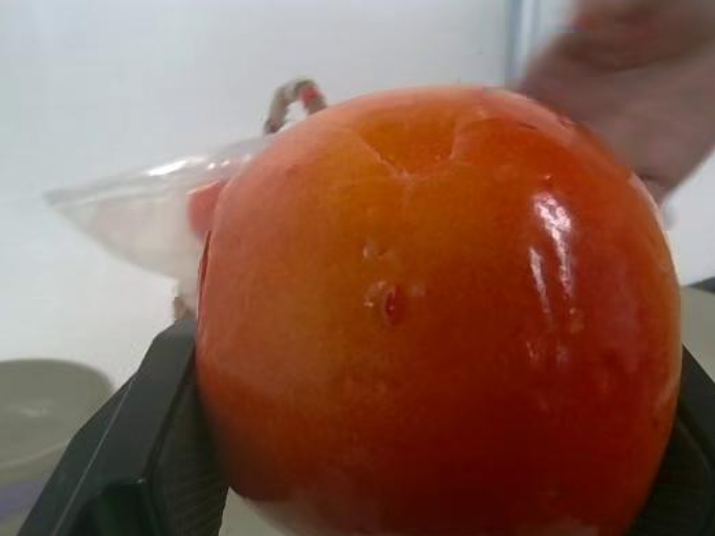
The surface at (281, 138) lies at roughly 0.074m from the camera.
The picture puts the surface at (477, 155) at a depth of 0.061m.
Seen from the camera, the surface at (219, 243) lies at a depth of 0.069m.
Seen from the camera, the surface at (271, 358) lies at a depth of 0.060m.
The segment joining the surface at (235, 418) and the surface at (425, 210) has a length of 0.033m.
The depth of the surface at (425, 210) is 0.058m.
